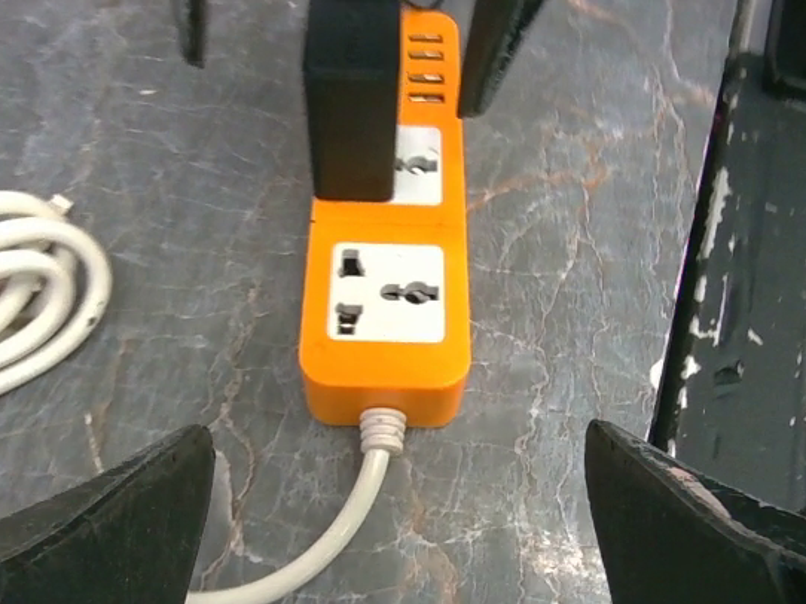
### which direction should the gripper slide sideways so it gets farther from the black adapter?
right

### With the orange socket strip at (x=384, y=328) as the fixed target, is the black adapter moved down or up in the image?
down

